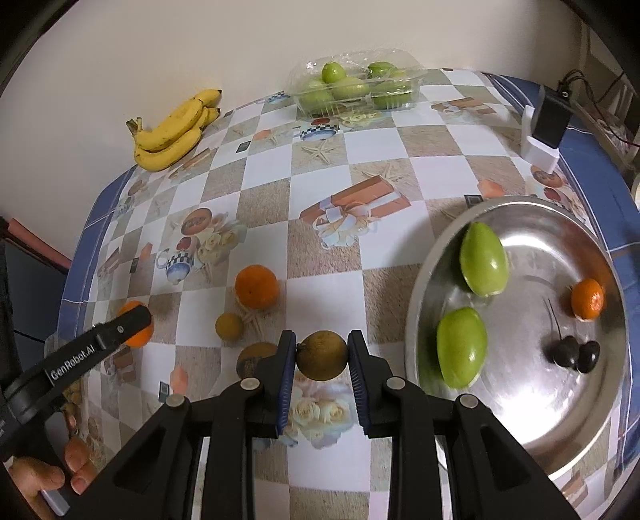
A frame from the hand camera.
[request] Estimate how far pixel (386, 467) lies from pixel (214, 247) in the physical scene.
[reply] about 27.1 centimetres
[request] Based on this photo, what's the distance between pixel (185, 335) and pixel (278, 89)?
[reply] about 44.7 centimetres
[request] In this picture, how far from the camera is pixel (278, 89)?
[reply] about 36.7 centimetres
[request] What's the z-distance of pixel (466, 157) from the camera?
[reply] about 21.3 centimetres
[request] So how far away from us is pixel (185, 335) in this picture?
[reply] about 22.7 centimetres
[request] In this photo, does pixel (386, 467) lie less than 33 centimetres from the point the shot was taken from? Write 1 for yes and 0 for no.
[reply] 1
